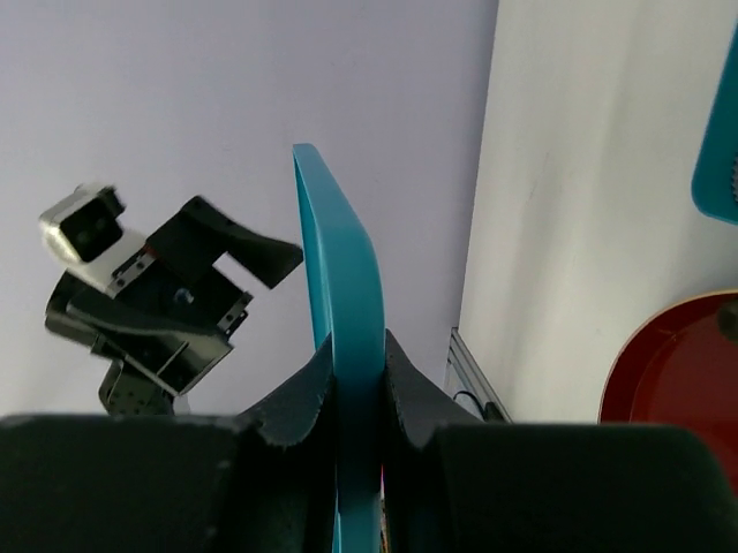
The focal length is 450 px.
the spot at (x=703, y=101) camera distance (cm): 32.4
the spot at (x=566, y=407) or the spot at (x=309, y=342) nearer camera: spot at (x=566, y=407)
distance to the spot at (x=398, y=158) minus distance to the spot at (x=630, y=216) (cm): 36.0
